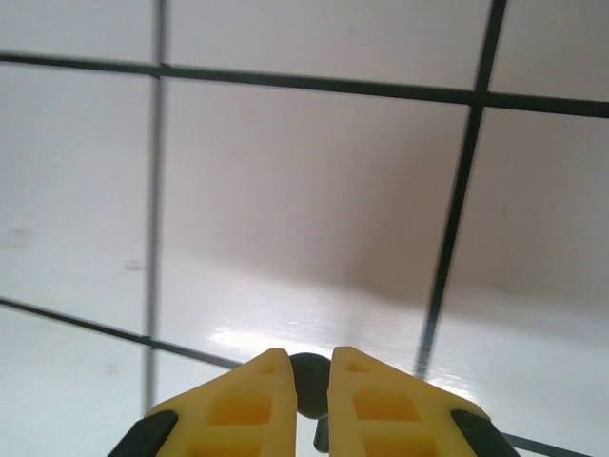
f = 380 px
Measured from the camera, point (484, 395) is 117 millimeters away.
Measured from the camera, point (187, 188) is 129 millimeters away.
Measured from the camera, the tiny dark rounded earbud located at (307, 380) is 94 millimeters away.
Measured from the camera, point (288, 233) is 123 millimeters away.
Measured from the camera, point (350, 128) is 112 millimeters away.
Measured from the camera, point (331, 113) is 112 millimeters away.
